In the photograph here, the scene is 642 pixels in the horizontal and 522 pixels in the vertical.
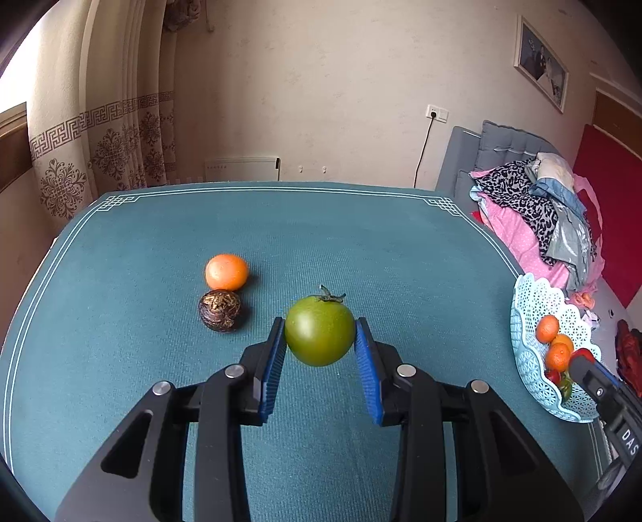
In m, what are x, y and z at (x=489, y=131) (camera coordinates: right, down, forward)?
(1.105, -0.858, 1.139)

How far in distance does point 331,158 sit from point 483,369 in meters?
1.36

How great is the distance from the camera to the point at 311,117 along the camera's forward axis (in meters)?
1.16

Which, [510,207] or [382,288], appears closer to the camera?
[382,288]

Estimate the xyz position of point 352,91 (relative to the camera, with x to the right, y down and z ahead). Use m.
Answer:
(0.186, -0.934, 1.093)

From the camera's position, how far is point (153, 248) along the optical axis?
0.829 feet

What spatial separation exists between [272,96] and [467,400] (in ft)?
4.46

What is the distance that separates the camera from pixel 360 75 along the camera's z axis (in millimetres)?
1034

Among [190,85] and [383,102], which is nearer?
[190,85]

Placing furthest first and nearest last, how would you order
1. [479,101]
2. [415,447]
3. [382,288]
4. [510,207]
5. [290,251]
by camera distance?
1. [479,101]
2. [510,207]
3. [290,251]
4. [382,288]
5. [415,447]

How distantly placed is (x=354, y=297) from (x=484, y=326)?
16.4cm

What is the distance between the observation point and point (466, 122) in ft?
4.23

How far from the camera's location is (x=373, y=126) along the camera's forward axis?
4.099 feet

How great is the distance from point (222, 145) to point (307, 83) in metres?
0.56

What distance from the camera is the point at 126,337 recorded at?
16.7 cm

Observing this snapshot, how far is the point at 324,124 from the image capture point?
119.7cm

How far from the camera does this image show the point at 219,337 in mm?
194
